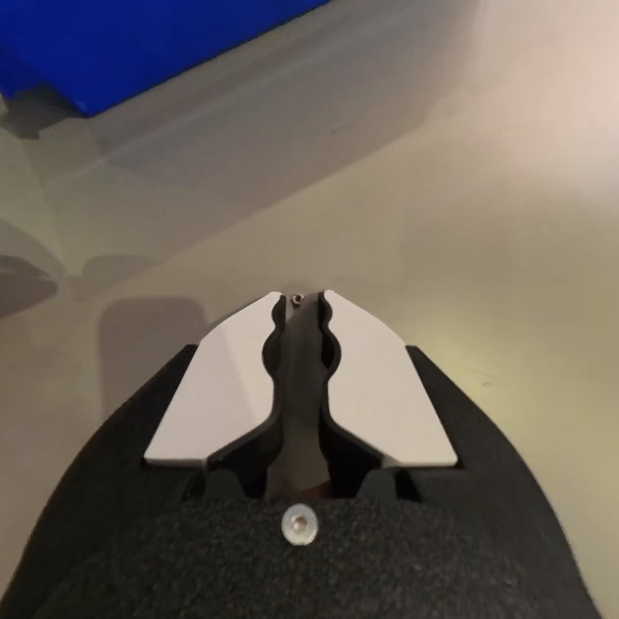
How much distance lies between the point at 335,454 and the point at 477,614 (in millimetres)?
37

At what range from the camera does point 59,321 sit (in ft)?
0.476

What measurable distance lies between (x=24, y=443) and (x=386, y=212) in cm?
20.6

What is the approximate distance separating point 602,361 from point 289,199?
16.7 cm

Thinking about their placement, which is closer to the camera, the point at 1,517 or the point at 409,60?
the point at 1,517

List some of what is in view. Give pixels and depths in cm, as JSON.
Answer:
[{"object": "nut", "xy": [297, 300], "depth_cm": 14.7}]

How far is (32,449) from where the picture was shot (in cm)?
13.5

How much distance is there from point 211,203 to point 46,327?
102mm

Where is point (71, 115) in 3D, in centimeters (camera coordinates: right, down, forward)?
(-13.0, -10.6, 16.3)

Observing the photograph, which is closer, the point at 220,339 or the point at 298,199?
the point at 220,339

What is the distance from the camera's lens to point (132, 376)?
14.1 cm

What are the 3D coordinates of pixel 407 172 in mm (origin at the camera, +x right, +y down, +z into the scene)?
(50, -71, 157)

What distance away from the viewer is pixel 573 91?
0.164 metres

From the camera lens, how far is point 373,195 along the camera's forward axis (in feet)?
0.510

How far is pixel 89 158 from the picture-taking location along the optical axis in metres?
0.159

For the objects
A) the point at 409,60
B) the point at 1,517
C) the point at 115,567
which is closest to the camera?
the point at 115,567

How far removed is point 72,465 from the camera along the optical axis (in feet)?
0.195

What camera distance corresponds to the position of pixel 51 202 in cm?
15.5
